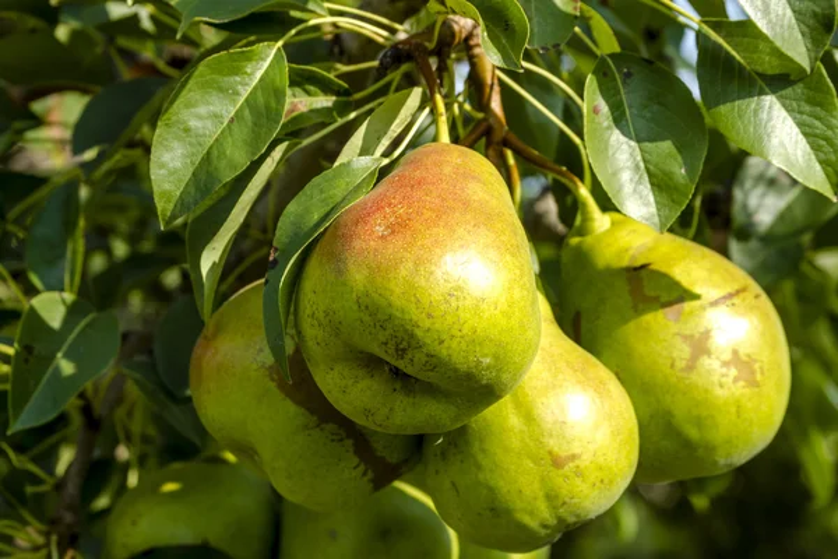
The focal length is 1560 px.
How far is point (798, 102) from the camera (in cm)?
52.1
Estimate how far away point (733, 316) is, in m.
0.529
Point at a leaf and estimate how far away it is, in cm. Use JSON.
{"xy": [302, 235], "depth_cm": 45.7}
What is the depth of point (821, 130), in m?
0.517
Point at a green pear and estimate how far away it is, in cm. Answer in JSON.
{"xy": [422, 298], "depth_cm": 42.9}
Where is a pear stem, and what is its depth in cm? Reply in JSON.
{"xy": [567, 179], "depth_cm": 55.3}
